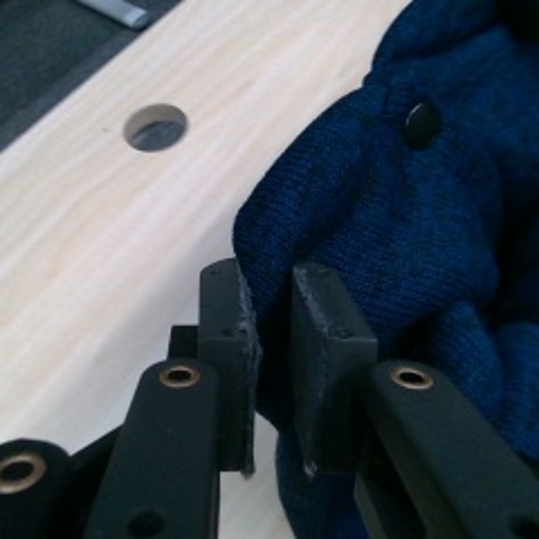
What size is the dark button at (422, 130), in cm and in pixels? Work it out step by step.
Actual span ≈ 1.2 cm
Edges: (422, 104), (422, 149)
Apparent span = 149 − 104 = 45 px
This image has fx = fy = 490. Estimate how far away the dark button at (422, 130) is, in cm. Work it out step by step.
Depth = focal length × actual span ÷ apparent span = 490 × 1.2 ÷ 45 = 13.1 cm
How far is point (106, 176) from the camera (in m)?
0.356
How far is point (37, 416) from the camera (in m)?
0.274
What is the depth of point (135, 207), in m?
0.339
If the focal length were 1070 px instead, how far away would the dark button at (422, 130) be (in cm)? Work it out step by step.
Depth = focal length × actual span ÷ apparent span = 1070 × 1.2 ÷ 45 = 28.5 cm
